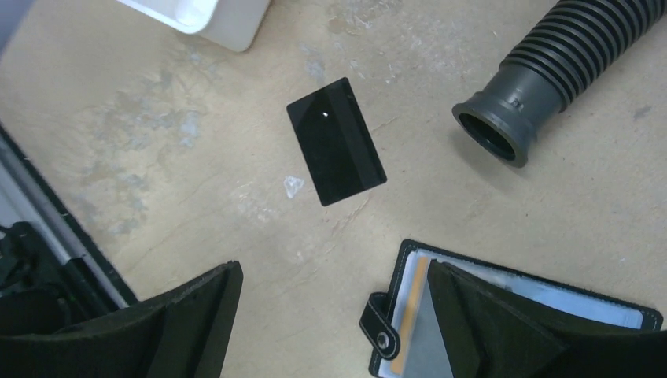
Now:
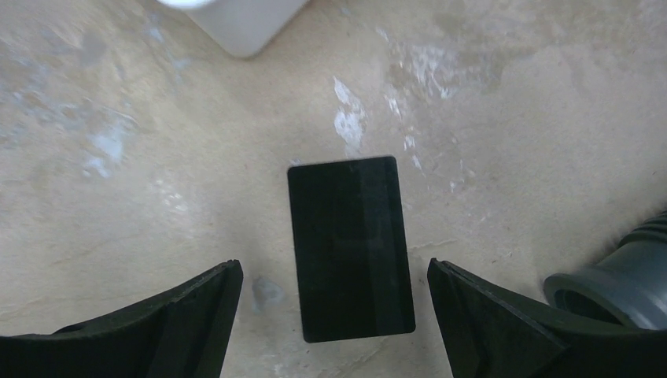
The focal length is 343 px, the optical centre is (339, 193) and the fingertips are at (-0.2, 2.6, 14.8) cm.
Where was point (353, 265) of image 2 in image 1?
[338, 151]
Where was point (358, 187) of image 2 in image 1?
[329, 103]
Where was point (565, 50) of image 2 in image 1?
out of view
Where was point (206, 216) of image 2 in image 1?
[249, 150]
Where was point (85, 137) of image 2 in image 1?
[176, 128]
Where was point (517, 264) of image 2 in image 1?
[444, 118]
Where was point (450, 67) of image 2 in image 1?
[366, 6]
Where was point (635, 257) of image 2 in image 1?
[497, 77]
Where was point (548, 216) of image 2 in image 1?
[457, 80]
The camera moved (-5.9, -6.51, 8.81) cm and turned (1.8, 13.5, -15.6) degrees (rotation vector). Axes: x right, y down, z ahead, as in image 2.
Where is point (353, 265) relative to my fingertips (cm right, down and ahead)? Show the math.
In image 1: (338, 151)
Lens distortion: small
With the camera's turn undone = (338, 151) rotated by (-1.8, -13.5, 15.6) degrees = (267, 151)
Parallax in y = 151 - 265 = -114 px
Pixels from centre = 151 - 193 = -42 px
Depth = (focal length · move down - pixels from centre · move ahead) / parallax = (343 · (-6.51) - (-42) · 8.81) / (-114) = (-2232.93 - (-370.02)) / (-114) = -1862.91 / (-114) = 16.3 cm
Right of the camera = (x - centre x) · depth / focal length = (353 - 339) · 16.3 / 343 = 0.7 cm
Down from the camera = (y - centre y) · depth / focal length = (265 - 193) · 16.3 / 343 = 3.4 cm
Offset = (right, down, depth) - fingertips = (0.7, 3.4, 16.3) - (-0.2, 2.6, 14.8) = (0.9, 0.8, 1.5) cm
Would the fingertips close on that exact spot? maybe
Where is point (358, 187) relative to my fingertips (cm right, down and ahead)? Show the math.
In image 1: (329, 103)
Lens distortion: small
With the camera's turn undone = (329, 103) rotated by (-1.8, -13.5, 15.6) degrees = (272, 102)
Parallax in x = 272 - 358 = -86 px
Pixels from centre = 272 - 339 = -67 px
Depth = (focal length · move right - pixels from centre · move ahead) / parallax = (343 · (-5.9) - (-67) · 8.81) / (-86) = (-2023.7 - (-590.27)) / (-86) = -1433.43 / (-86) = 16.7 cm
Right of the camera = (x - centre x) · depth / focal length = (358 - 339) · 16.7 / 343 = 0.9 cm
Down from the camera = (y - centre y) · depth / focal length = (187 - 193) · 16.7 / 343 = -0.3 cm
Offset = (right, down, depth) - fingertips = (0.9, -0.3, 16.7) - (-0.2, 2.6, 14.8) = (1.1, -2.9, 1.9) cm
Would the fingertips close on that exact spot? no
